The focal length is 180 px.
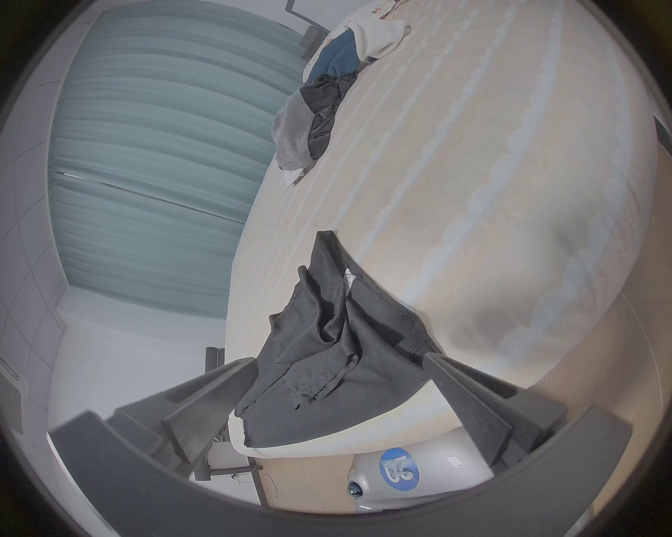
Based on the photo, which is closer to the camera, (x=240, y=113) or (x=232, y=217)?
(x=240, y=113)

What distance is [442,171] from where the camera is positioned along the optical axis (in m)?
0.130

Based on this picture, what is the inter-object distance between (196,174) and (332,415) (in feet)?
5.976

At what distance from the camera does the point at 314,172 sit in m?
0.356

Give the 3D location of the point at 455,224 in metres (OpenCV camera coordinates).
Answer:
(0.087, -0.032, 0.115)

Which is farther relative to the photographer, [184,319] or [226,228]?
[184,319]

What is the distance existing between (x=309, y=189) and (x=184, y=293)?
2.449m

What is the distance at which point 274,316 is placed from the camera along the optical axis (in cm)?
29.5

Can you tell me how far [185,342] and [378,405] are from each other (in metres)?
2.740

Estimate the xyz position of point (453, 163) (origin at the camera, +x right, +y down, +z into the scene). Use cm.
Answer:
(9.8, -8.7, 12.1)

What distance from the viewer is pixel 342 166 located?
0.877 ft

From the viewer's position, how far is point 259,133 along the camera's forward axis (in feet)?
3.873

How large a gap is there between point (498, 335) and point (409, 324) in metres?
0.059

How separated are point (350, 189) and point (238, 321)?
72.2 cm

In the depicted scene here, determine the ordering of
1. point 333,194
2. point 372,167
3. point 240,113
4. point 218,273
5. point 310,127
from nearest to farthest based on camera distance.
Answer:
point 372,167
point 333,194
point 310,127
point 240,113
point 218,273

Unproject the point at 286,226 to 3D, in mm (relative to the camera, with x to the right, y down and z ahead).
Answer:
(-118, -101, 420)

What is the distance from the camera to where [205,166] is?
46.42 inches

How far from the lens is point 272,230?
20.51 inches

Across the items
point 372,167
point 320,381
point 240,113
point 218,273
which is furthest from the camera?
point 218,273

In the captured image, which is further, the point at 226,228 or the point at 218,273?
the point at 218,273

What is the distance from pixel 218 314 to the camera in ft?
7.548

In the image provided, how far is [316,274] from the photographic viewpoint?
0.234 metres
